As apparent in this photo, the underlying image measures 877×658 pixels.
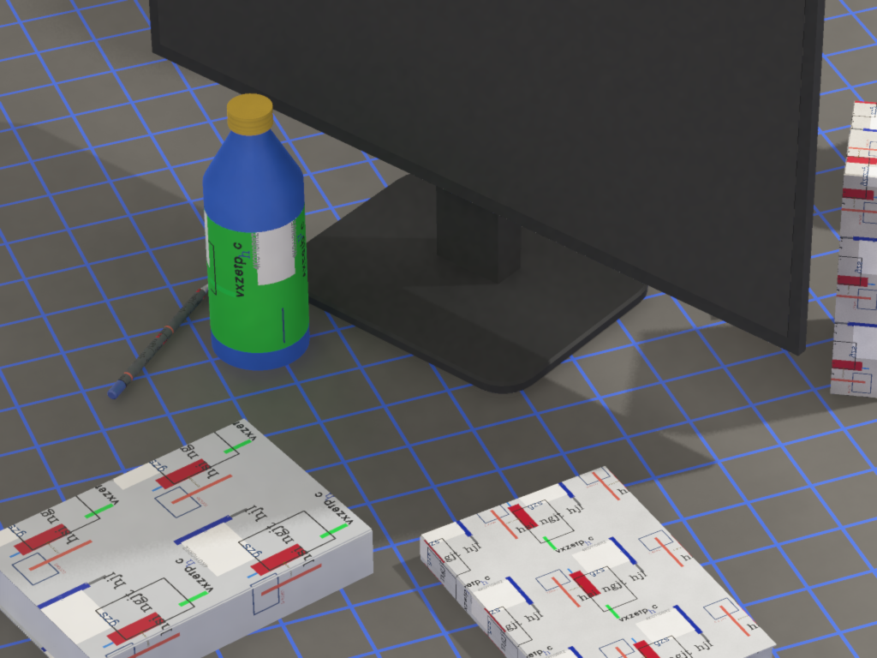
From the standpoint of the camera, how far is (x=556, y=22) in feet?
8.506

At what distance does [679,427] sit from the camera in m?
2.662

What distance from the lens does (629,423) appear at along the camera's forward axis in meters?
2.666

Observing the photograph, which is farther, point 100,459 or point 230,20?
point 230,20

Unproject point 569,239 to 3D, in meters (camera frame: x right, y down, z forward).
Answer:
(0.088, -0.060, 2.687)

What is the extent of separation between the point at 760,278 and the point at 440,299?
27.2cm

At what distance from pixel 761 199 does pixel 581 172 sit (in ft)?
0.496

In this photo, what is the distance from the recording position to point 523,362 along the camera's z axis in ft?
8.869

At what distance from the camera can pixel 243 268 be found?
8.743 ft

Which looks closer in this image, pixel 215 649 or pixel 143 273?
pixel 215 649

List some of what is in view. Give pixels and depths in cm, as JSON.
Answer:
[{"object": "monitor", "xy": [541, 161], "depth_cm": 266.7}, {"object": "pen", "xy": [158, 343], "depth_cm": 273.0}]

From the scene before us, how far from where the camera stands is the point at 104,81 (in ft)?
9.838

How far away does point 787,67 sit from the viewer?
2.475 meters

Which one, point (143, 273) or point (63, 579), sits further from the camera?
point (143, 273)

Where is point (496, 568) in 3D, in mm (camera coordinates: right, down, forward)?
(36, 150, 2519)

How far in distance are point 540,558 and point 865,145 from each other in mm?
348

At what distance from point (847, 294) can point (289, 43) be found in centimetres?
43.5

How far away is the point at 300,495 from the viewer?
255.3 cm
